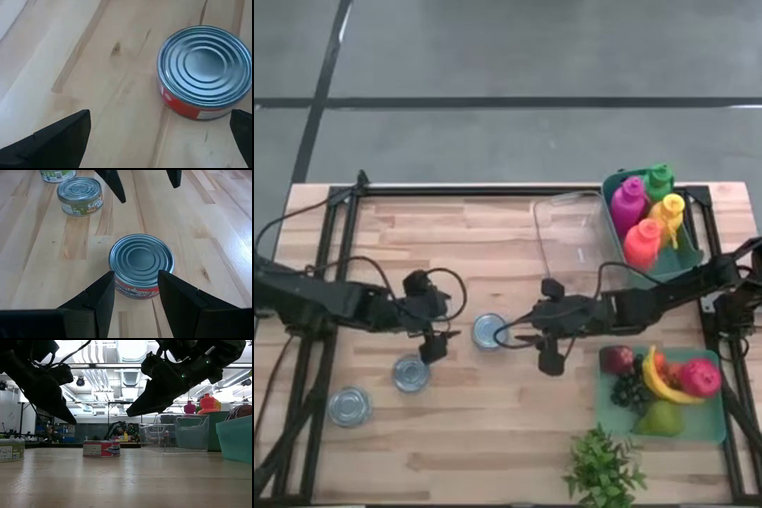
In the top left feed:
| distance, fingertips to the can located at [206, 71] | 3.2 in |
